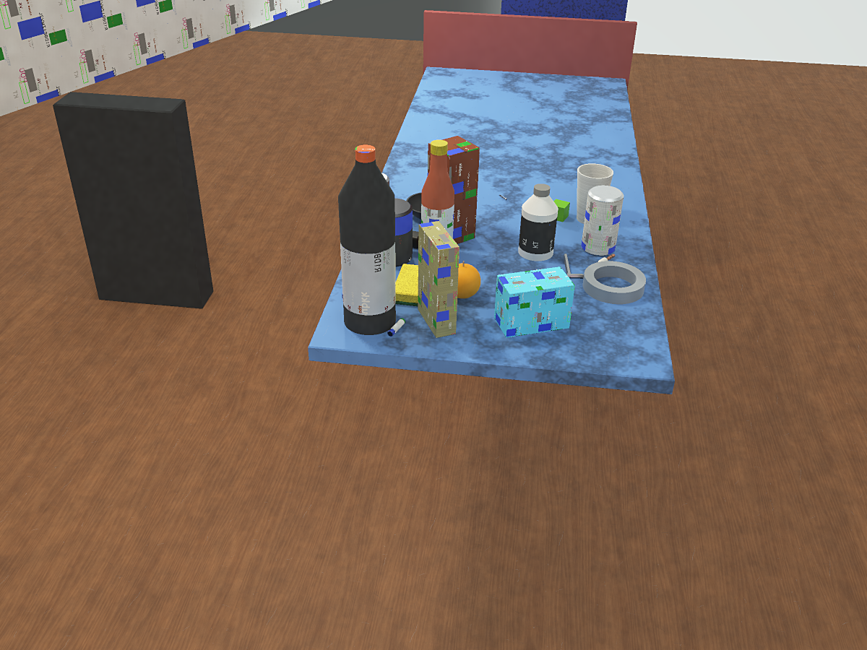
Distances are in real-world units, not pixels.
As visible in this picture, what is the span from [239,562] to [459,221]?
1.066 metres

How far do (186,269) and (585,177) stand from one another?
1.717 metres

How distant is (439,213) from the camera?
157.0cm

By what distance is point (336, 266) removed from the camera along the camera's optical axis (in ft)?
10.954

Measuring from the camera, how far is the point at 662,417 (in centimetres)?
263.5

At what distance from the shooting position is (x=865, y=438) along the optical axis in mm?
2573

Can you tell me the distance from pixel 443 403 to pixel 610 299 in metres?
1.213

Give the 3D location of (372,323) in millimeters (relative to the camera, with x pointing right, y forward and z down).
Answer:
(-100, 1426, -3)

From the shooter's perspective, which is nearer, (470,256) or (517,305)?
(517,305)

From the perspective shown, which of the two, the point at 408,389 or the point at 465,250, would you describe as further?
the point at 408,389

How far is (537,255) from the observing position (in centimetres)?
164.3

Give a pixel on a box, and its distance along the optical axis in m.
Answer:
(438, 278), 1.369 m

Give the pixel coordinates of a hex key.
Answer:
(568, 269)

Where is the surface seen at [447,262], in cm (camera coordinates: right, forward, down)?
(2.2, 135.9, -9.8)

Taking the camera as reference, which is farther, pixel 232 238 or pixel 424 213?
pixel 232 238

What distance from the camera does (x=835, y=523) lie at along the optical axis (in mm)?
2292

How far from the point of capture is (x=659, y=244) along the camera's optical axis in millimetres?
3528

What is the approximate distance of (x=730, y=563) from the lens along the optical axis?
2176mm

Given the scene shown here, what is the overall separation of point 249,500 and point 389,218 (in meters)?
1.246
